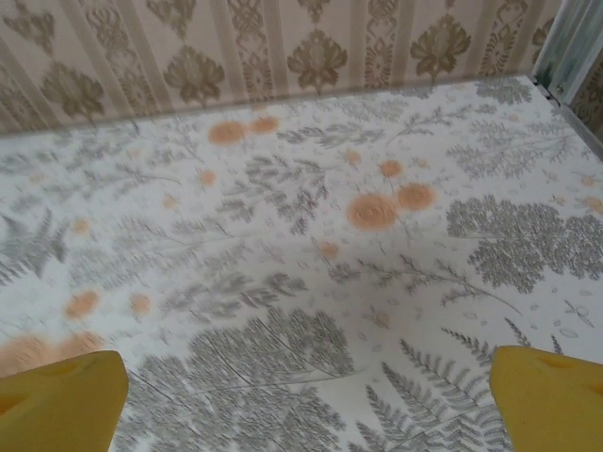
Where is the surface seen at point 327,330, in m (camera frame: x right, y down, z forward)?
(0.016, 0.071, 0.249)

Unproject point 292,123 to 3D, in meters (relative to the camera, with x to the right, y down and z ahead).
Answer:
(-0.012, -0.108, 0.389)

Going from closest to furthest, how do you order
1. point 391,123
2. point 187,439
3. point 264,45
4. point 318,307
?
point 187,439 < point 318,307 < point 391,123 < point 264,45

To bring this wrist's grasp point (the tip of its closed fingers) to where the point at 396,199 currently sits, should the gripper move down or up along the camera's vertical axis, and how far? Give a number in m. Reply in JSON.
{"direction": "up", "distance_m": 0.058}

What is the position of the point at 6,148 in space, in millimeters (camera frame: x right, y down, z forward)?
(-329, -86, 402)

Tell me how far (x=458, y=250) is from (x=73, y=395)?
0.861 ft

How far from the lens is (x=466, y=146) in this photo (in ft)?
1.145

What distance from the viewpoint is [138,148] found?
1.259 ft

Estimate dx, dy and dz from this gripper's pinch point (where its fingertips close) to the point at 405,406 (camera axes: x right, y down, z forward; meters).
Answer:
(0.059, 0.071, 0.123)

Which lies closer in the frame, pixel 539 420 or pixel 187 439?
pixel 539 420

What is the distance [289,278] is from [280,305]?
23 mm

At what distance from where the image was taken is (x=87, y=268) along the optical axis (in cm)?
29.4

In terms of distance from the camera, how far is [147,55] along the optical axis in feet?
1.304

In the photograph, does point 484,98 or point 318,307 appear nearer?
point 318,307

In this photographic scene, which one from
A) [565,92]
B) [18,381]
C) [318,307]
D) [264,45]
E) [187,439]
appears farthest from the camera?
[565,92]

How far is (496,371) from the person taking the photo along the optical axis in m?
0.092

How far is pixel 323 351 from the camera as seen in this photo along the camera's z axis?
240 mm

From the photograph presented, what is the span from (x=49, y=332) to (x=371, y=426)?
0.759ft

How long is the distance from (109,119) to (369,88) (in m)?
0.322

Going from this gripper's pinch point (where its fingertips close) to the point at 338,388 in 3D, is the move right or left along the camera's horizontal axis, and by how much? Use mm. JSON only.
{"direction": "right", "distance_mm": 20}

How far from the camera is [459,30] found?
1.333 ft

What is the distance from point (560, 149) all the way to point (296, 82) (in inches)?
11.22

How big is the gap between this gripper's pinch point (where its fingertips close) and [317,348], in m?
0.155

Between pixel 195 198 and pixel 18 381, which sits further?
pixel 195 198

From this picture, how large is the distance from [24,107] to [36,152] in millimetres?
83

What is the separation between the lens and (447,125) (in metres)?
0.370

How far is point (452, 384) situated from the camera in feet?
0.726
